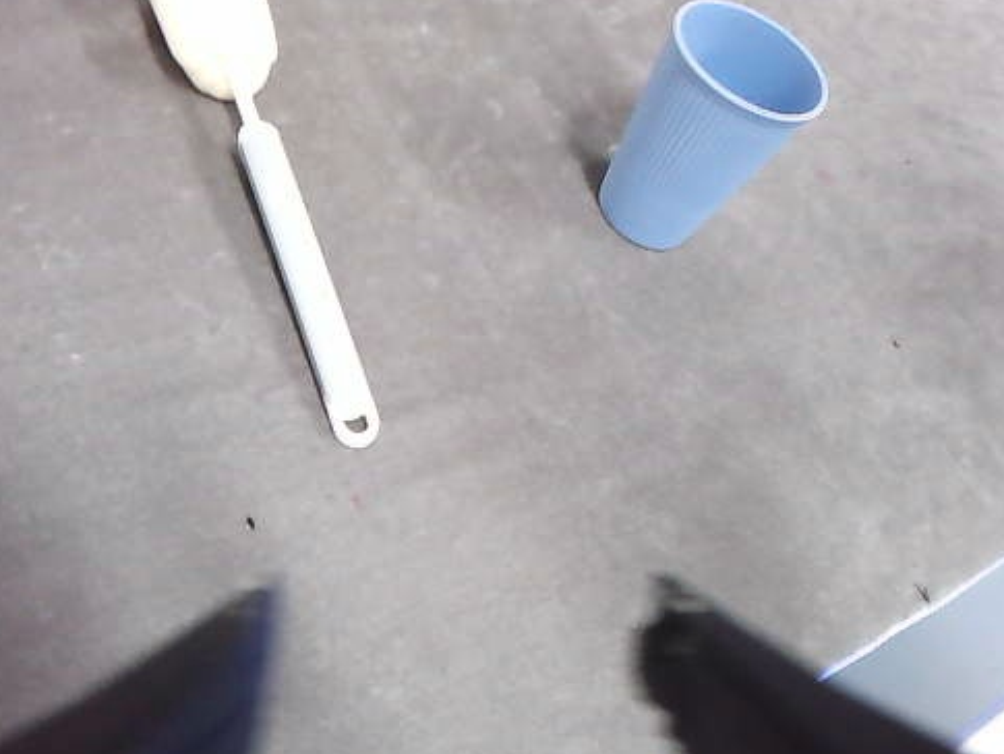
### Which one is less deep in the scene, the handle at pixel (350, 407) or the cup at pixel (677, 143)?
The handle.

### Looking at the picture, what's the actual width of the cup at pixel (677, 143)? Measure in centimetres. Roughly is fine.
7 centimetres.

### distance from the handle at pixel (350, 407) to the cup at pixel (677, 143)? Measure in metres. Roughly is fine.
0.21 metres.

